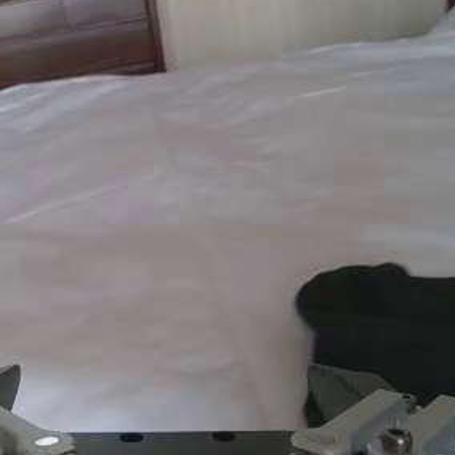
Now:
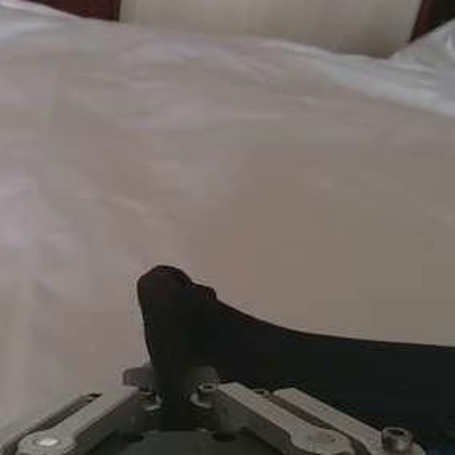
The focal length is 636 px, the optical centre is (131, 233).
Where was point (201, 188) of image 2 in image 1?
[297, 145]
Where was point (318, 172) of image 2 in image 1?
[389, 114]
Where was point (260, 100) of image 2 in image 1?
[322, 83]
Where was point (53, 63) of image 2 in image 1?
[141, 105]
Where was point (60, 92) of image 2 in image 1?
[156, 119]
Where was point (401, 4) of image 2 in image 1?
out of view
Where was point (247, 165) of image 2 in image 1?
[329, 124]
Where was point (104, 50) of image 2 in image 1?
[177, 87]
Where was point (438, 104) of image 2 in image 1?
out of view
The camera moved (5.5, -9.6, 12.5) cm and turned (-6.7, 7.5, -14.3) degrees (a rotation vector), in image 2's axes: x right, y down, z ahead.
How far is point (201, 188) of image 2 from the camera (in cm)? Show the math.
In image 1: (297, 145)
Lens distortion: small
Without the rotation = (297, 145) rotated by (6.7, -7.5, 14.3) degrees = (239, 105)
Parallax in y = 105 - 188 = -83 px
Pixels from centre = 105 - 233 = -128 px
Depth = (focal length · move down - pixels from centre · move ahead) / parallax = (636 · (-9.6) - (-128) · 12.5) / (-83) = (-6105.6 - (-1600)) / (-83) = -4505.6 / (-83) = 54.3 cm
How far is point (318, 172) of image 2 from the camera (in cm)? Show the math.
In image 1: (389, 114)
Lens distortion: small
Without the rotation = (389, 114) rotated by (6.7, -7.5, 14.3) degrees = (331, 100)
Parallax in y = 100 - 172 = -72 px
Pixels from centre = 100 - 233 = -133 px
Depth = (focal length · move down - pixels from centre · move ahead) / parallax = (636 · (-9.6) - (-133) · 12.5) / (-72) = (-6105.6 - (-1662.5)) / (-72) = -4443.1 / (-72) = 61.7 cm
